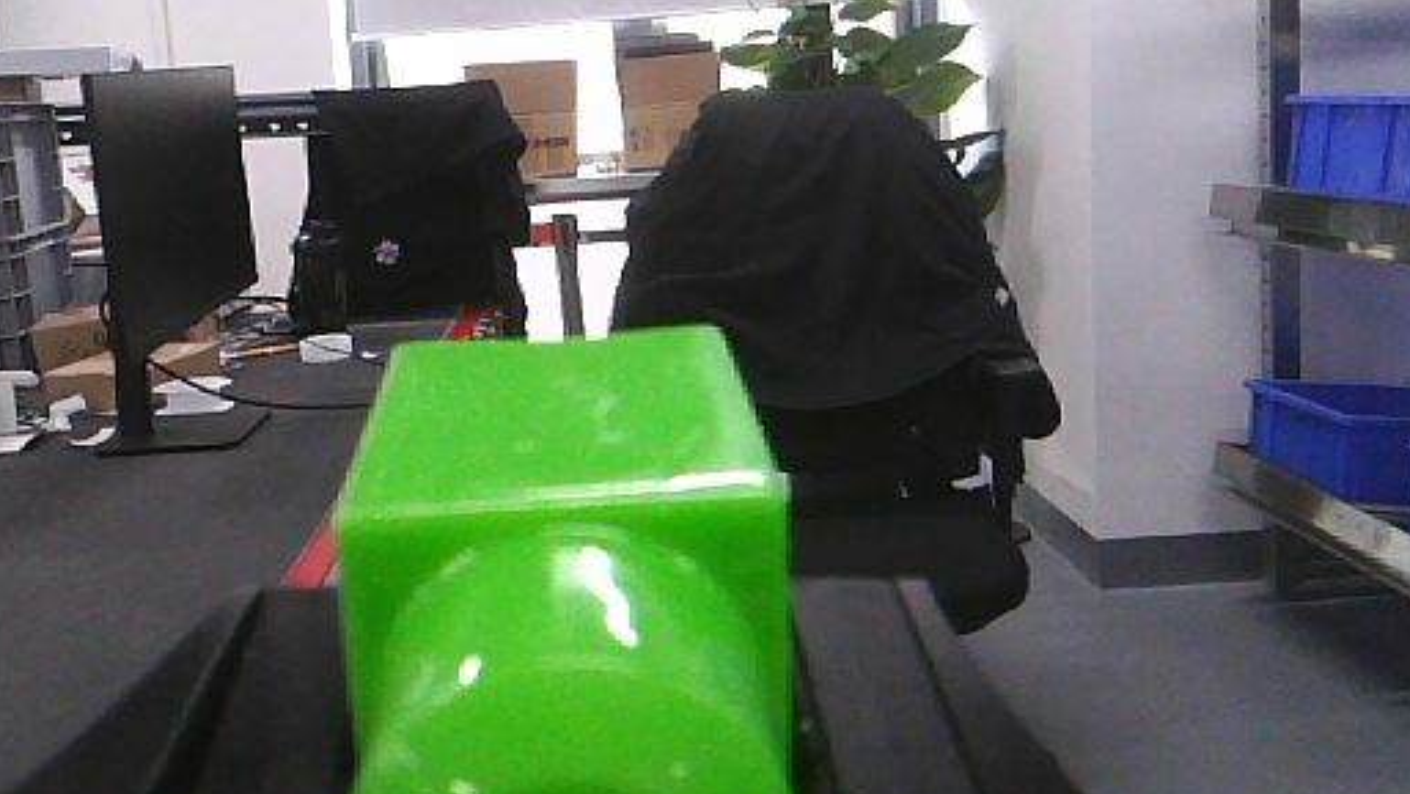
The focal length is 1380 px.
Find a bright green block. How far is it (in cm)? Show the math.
Pixel: (564, 517)
Endpoints: (351, 675), (790, 664)
Apparent span = sqrt((790 - 351)^2 + (675 - 664)^2) = 439 px
Physical span: about 2.9 cm
Distance from the camera = focal length * physical span / apparent span = 1380 * 2.9 / 439 = 9.1 cm
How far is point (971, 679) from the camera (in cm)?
9.5
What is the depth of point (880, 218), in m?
2.233
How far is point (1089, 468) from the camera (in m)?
2.842
